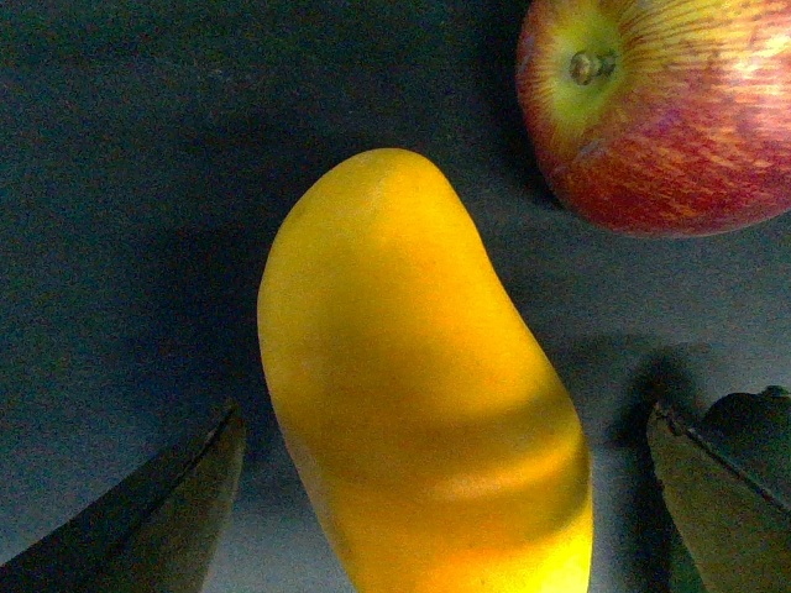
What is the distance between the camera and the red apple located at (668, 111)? 8.4 cm
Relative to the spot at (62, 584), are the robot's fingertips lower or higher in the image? higher
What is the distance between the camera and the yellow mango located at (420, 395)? 8.5 cm
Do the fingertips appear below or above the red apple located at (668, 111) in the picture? below
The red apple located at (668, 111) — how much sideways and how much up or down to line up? right by 3.9 cm, up by 5.6 cm
